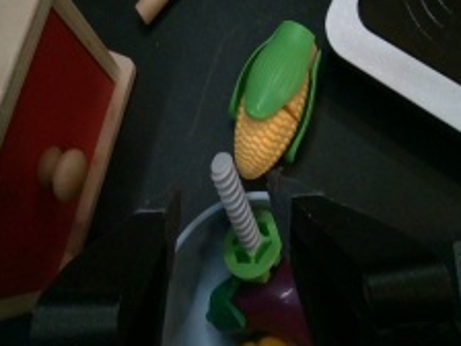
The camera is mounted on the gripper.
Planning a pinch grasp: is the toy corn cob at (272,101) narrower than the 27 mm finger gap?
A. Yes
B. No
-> B.
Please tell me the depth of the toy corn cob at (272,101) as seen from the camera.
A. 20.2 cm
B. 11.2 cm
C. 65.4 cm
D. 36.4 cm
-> A.
